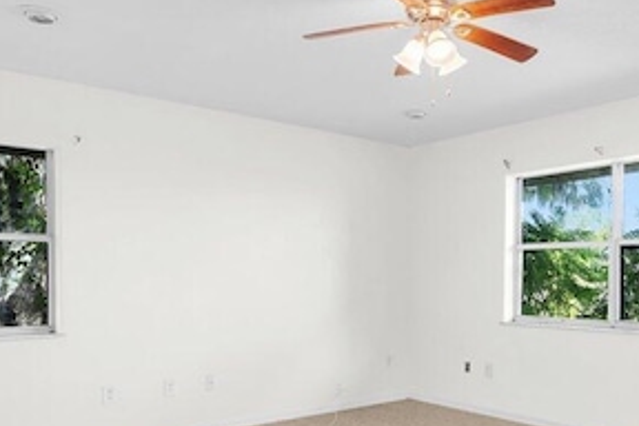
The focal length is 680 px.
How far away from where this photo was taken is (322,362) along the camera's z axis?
5808 mm

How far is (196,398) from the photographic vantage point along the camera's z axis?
16.8ft

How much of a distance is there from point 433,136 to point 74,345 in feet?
11.1

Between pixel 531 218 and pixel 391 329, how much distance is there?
66.9 inches

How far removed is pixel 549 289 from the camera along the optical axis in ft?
17.6

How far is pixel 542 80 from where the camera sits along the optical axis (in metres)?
4.31

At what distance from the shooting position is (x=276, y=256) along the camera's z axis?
5624 millimetres

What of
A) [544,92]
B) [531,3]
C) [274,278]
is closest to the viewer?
[531,3]

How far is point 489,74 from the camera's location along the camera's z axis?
4.26 meters

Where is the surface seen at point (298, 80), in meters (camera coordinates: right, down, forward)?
(-0.11, -0.83, 4.52)

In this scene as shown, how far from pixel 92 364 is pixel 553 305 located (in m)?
3.49

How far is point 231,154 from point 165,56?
4.50 feet

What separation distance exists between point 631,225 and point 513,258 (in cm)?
110

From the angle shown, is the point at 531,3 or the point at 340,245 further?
the point at 340,245

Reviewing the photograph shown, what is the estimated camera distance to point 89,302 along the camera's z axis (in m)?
4.73

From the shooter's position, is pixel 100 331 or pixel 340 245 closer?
pixel 100 331

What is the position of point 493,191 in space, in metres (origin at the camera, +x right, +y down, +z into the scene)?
(1.51, -0.17, 5.73)

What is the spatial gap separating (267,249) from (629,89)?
2.96 m

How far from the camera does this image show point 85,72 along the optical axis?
454 cm

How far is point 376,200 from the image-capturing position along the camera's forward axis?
6317mm

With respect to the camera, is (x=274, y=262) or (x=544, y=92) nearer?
(x=544, y=92)

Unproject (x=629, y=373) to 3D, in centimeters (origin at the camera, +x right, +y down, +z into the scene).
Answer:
(221, 114, 451)

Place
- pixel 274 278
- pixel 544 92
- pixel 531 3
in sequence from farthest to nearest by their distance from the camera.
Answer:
pixel 274 278 > pixel 544 92 > pixel 531 3
